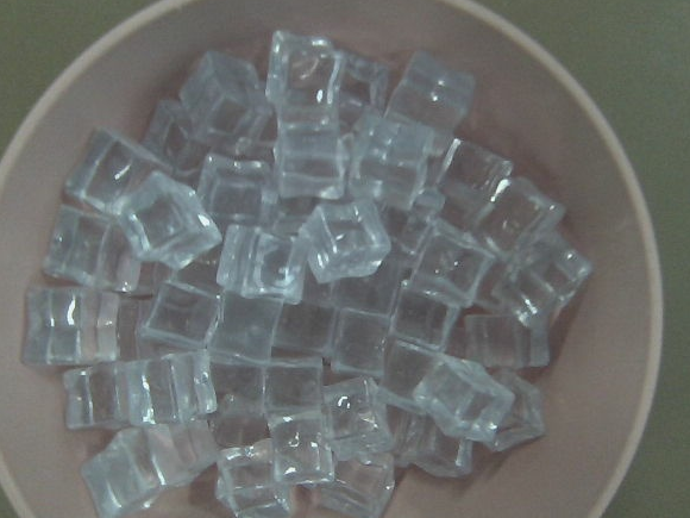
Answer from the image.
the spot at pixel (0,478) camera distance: 0.149m
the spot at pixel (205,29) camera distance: 0.163m
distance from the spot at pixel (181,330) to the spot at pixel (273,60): 0.093m
